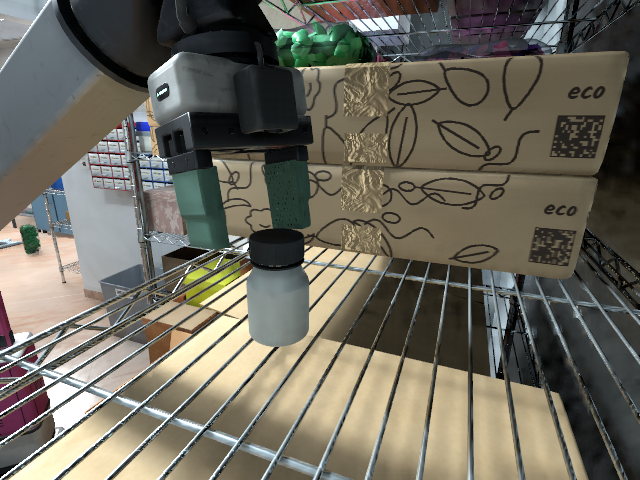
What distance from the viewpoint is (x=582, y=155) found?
326 millimetres

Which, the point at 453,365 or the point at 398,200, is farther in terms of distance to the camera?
the point at 453,365

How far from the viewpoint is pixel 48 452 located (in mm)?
313

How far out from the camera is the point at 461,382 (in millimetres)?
402

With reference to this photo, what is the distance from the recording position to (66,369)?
2.193m

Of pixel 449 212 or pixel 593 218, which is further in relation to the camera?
pixel 593 218

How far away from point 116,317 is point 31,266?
208.4cm

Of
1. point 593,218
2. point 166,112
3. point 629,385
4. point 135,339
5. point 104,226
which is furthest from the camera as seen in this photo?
point 104,226

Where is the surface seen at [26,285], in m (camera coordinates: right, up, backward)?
(-2.694, -0.418, -3.317)

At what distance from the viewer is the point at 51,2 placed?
25.7 cm

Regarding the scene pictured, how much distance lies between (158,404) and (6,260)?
479.7cm

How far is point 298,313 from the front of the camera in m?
0.245

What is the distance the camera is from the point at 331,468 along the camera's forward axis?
0.300 m

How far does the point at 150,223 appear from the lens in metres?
1.751

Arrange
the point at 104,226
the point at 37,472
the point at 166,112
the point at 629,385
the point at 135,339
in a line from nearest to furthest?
the point at 166,112 < the point at 37,472 < the point at 629,385 < the point at 135,339 < the point at 104,226

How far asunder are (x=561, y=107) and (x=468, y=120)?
77 millimetres

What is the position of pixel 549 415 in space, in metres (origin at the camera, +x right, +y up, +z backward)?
(0.227, -0.174, -0.357)

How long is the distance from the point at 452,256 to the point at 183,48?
0.316 m

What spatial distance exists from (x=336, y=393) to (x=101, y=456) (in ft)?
0.718

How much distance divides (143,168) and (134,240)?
0.652 m

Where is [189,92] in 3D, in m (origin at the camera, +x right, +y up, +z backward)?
(-0.073, 0.082, -0.202)

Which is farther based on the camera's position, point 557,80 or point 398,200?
point 398,200

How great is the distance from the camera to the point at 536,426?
0.344m
